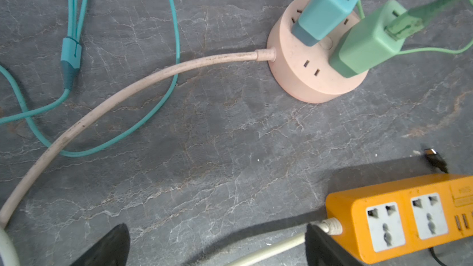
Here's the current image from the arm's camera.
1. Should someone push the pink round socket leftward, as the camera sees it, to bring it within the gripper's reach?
Yes.
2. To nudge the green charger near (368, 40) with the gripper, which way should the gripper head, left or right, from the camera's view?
Right.
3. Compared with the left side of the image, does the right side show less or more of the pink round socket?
More.
